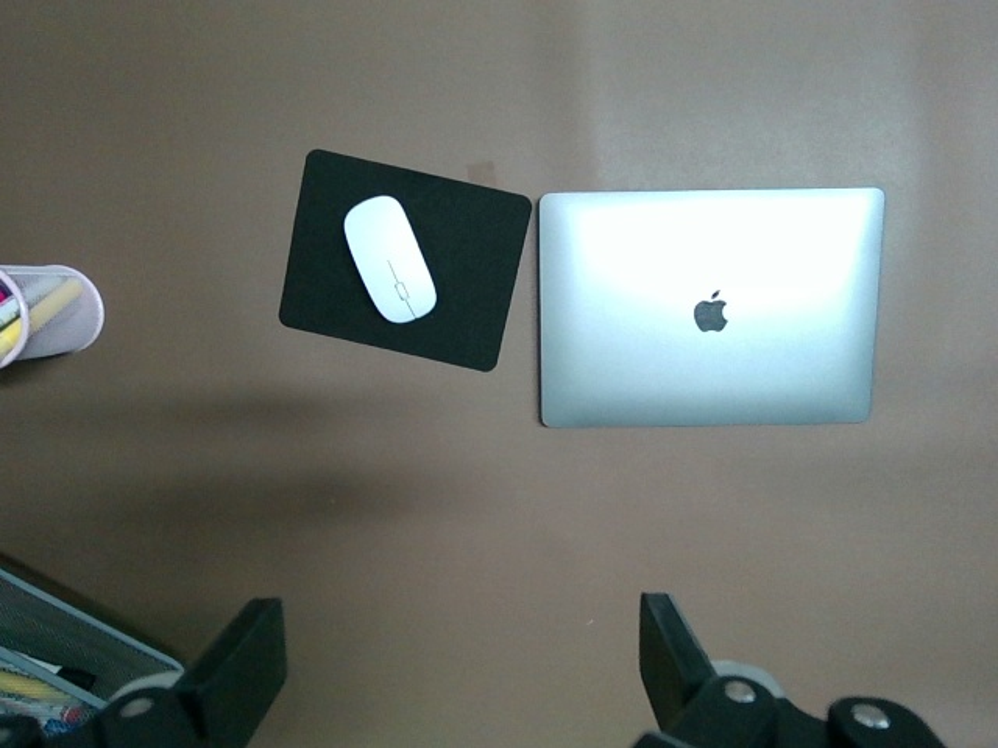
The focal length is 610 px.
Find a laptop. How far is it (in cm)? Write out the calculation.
Pixel: (719, 307)
Edge pixels: (541, 311), (876, 305)
Size in the image = sqrt((876 - 541)**2 + (311 - 305)**2) = 335 px
Real size ~ 30.0 cm
Depth = focal length * real size / size in the image = 610 * 30.0 / 335 = 54.6 cm
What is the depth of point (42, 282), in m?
0.512
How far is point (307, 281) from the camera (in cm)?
54.9
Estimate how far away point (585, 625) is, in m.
0.593
